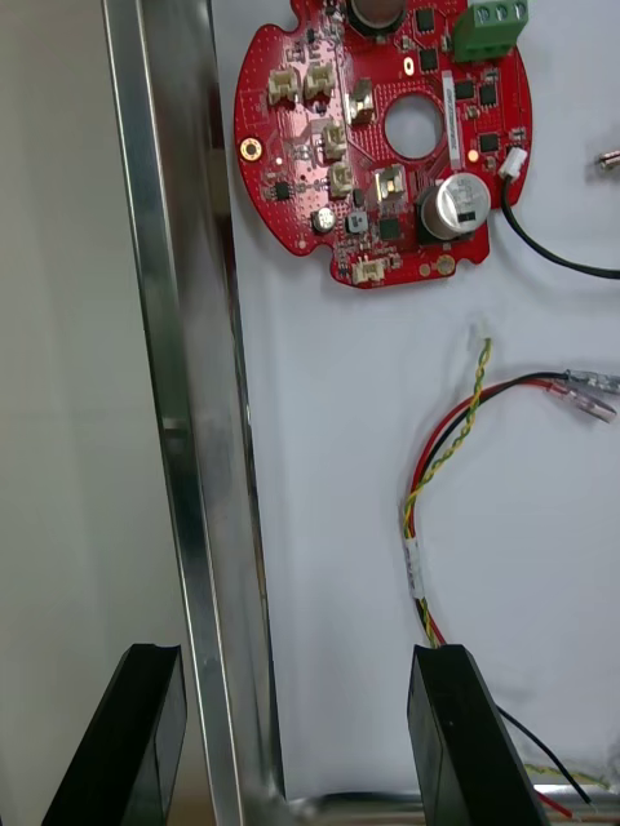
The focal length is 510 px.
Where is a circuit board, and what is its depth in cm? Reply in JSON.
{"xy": [310, 138], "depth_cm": 14.8}
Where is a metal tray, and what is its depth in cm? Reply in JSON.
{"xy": [216, 483], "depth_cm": 15.9}
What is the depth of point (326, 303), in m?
0.17
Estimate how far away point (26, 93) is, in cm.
16.2
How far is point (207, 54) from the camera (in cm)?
14.9
